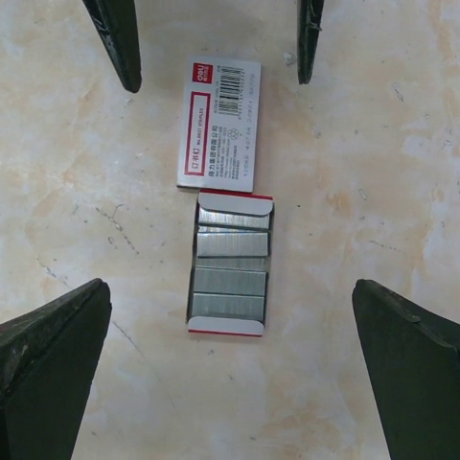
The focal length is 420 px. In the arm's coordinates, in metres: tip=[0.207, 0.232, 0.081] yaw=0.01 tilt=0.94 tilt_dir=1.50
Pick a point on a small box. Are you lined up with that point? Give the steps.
Small box: pixel (219, 104)
Spot straight below the gripper: (220, 281)
Gap right in the image ≈ -0.002 m
Gap up in the image ≈ 0.089 m
Image right, in the arm's axes = (cos(yaw), sin(yaw)) = (cos(0.01), sin(0.01)) = (1.000, 0.010)
Image up, in the arm's axes = (-sin(yaw), cos(yaw)) = (-0.010, 1.000)
Move = gap right × image right + gap up × image up = -0.002 × (1.000, 0.010) + 0.089 × (-0.010, 1.000) = (-0.003, 0.089) m
New position = tip + move = (0.207, 0.232) + (-0.003, 0.089) = (0.204, 0.321) m
Length of the move = √((-0.003)² + 0.089²) = 0.089 m
Lined up (within 0.02 m)? 0.089 ≥ 0.02, so no
